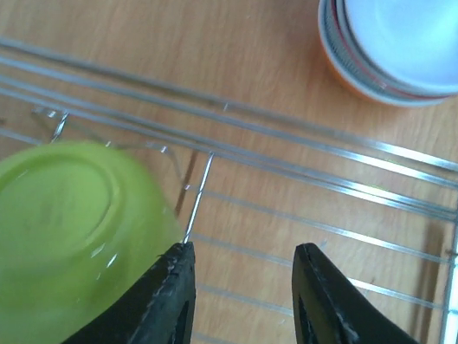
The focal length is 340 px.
the white bowl at (433, 3) forward distance from tips along the gripper's pointing direction	6 inches
wrist-cam vertical offset from the gripper axis to the white bowl at (433, 3)	Up 2 inches
gap fingertips the yellow-green bowl at (69, 219)	3 inches
L/R of the white bowl at (433, 3) w.r.t. gripper	Right
